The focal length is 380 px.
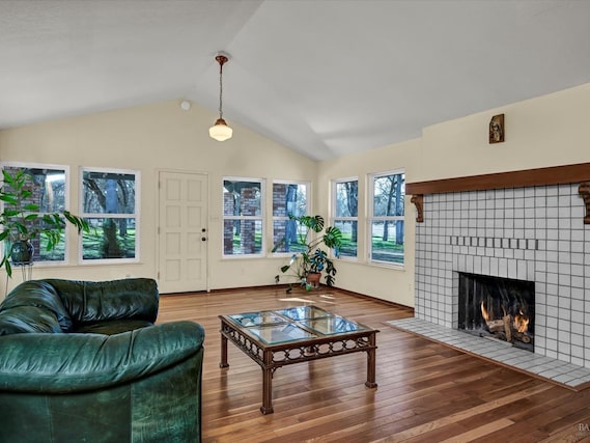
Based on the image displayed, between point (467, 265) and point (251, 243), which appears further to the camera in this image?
point (251, 243)

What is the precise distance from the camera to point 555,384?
2895 millimetres

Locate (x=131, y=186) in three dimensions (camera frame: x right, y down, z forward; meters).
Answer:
(-2.52, -0.54, 5.81)

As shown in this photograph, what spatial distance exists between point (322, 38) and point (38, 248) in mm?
4653

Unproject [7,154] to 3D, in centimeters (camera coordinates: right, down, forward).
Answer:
(-380, -89, 496)

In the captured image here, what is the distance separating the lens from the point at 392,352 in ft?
11.6

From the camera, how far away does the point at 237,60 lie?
4.48 m

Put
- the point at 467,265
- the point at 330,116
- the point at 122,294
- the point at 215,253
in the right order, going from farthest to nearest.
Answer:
the point at 215,253 > the point at 330,116 > the point at 467,265 > the point at 122,294

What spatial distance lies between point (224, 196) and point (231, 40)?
2907 millimetres

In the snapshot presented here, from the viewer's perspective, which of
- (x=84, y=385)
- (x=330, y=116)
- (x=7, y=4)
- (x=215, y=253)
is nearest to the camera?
(x=84, y=385)

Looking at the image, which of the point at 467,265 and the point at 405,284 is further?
the point at 405,284

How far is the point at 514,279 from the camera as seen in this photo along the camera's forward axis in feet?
12.4

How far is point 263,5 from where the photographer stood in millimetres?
3397

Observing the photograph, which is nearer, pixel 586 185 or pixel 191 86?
pixel 586 185

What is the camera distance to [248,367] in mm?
3148

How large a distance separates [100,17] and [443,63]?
2.89 metres

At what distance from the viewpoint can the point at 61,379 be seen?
136 cm

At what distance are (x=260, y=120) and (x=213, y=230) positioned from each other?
1958mm

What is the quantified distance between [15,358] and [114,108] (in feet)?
16.1

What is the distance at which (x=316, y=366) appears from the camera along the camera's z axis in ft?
10.4

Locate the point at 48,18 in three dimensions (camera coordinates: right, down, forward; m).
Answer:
(-1.61, -1.33, 2.45)

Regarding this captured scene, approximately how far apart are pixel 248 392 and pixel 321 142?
14.6 ft

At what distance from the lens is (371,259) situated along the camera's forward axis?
6.10m
